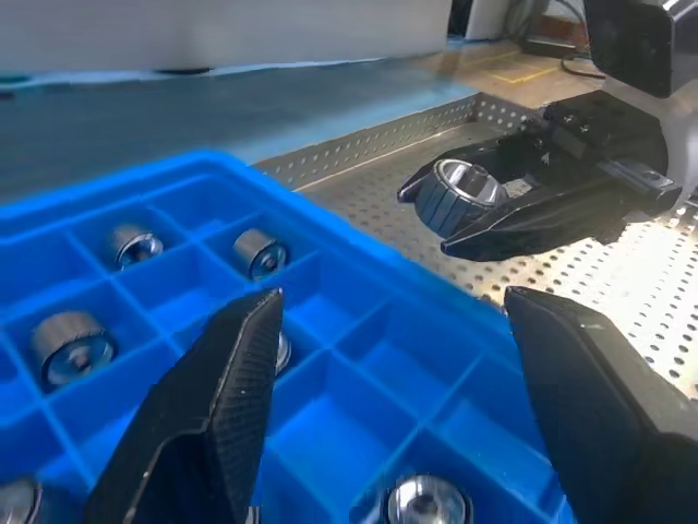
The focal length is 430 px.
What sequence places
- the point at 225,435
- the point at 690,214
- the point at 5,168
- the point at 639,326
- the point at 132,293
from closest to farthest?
1. the point at 225,435
2. the point at 132,293
3. the point at 639,326
4. the point at 5,168
5. the point at 690,214

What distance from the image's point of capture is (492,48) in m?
0.99

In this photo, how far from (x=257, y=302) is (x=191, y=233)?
23.0 centimetres

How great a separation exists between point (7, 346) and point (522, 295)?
0.687 feet

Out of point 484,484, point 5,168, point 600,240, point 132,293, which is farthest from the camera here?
point 5,168

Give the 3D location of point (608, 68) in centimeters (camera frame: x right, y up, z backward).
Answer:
(10.9, 8.2, -17.9)

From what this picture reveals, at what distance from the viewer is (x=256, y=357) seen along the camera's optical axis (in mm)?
82

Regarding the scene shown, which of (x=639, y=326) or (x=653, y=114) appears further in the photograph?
(x=639, y=326)

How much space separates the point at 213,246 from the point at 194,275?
0.02 m

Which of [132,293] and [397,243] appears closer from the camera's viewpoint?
[132,293]

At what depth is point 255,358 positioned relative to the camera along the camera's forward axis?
82 mm

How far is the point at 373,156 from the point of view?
465 mm

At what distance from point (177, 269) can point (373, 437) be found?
0.480 feet

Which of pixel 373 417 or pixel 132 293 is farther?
pixel 132 293

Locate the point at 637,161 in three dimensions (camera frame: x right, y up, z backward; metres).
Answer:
(0.117, 0.041, -0.173)

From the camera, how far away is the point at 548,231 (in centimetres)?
16.7

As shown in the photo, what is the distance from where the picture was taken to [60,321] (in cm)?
19.7

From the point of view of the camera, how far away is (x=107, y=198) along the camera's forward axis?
265 millimetres

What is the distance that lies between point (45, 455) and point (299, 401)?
104 millimetres

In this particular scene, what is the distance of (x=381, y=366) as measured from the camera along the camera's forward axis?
0.770ft

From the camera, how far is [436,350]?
8.89 inches

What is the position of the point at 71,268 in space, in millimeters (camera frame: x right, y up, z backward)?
(-165, -4, -248)

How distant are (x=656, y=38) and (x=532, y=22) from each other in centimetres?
105.2
